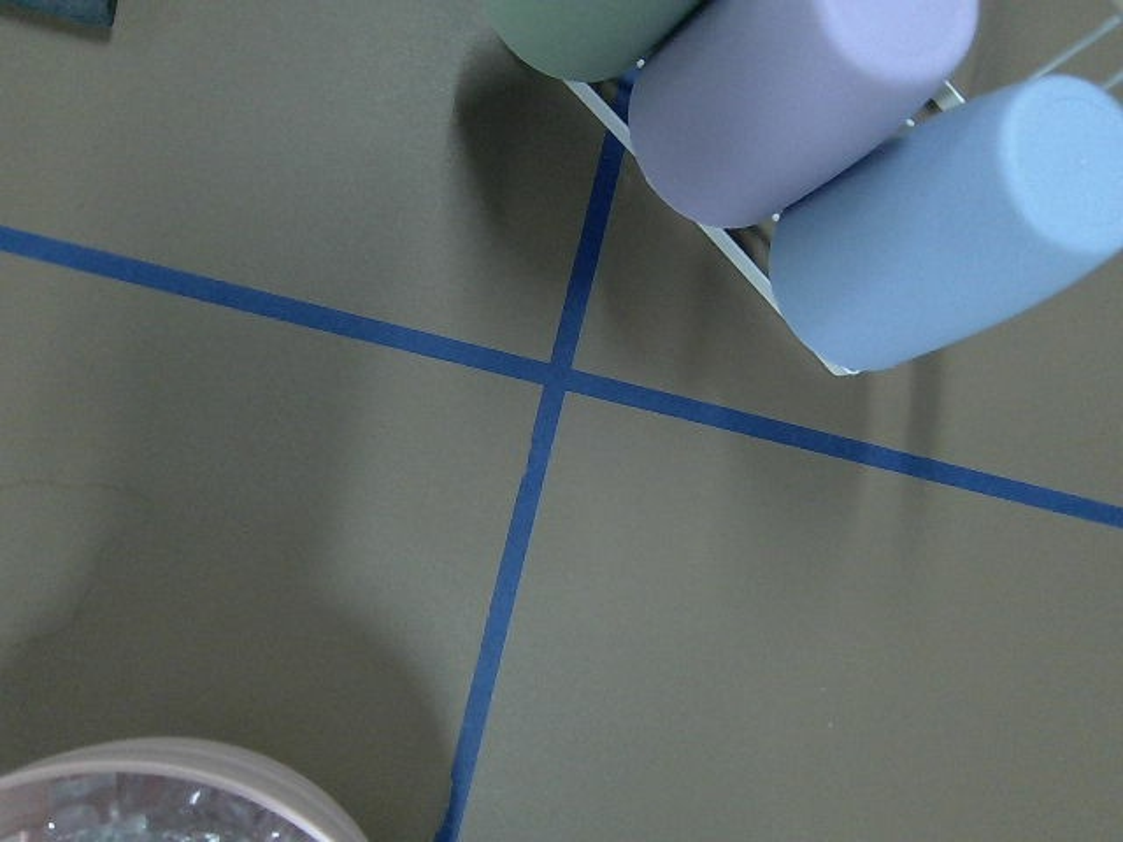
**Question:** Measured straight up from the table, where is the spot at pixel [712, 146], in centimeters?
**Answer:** 10 centimetres

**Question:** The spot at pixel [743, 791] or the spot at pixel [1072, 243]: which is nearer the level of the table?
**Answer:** The spot at pixel [743, 791]

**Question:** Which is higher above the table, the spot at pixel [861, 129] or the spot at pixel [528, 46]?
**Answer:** The spot at pixel [861, 129]

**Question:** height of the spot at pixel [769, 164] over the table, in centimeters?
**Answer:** 11 centimetres

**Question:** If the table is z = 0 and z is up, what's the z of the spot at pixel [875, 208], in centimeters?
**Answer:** 12 centimetres

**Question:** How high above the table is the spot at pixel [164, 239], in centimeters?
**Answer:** 0 centimetres

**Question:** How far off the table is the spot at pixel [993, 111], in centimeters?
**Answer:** 15 centimetres

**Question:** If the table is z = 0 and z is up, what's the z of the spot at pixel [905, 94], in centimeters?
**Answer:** 15 centimetres

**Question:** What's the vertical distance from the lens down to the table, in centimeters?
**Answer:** 36 centimetres

